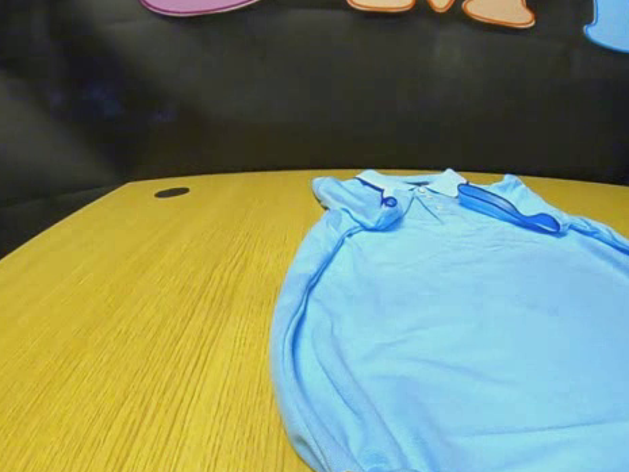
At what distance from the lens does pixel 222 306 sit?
0.961 ft

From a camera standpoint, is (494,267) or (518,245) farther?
(518,245)

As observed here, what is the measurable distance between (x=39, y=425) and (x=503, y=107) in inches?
31.47

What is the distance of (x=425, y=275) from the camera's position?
1.048 ft

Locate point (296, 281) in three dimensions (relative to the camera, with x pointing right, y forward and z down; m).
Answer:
(-0.013, 0.305, 0.036)

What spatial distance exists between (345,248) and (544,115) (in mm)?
572

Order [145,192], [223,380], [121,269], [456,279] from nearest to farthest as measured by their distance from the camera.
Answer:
[223,380] → [456,279] → [121,269] → [145,192]

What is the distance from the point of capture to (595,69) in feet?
2.129

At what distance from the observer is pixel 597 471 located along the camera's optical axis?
0.126 meters

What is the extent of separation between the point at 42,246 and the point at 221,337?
350mm

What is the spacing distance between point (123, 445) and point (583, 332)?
0.906 ft

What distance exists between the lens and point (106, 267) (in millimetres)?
376

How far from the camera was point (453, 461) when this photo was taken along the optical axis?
0.482 feet

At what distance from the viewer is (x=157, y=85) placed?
0.685 metres

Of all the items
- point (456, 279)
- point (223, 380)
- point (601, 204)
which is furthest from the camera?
point (601, 204)

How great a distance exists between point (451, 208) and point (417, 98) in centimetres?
32.4

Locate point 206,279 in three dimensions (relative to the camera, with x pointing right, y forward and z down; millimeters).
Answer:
(-87, 336, 36)

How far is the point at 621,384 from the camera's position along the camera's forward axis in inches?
6.96

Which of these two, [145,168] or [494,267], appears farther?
[145,168]

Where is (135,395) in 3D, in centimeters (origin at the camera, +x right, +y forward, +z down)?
(-9.9, 20.3, 9.0)

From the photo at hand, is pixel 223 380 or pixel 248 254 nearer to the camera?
pixel 223 380

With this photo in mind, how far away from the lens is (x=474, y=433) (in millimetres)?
162

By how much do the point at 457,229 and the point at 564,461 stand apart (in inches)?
12.10
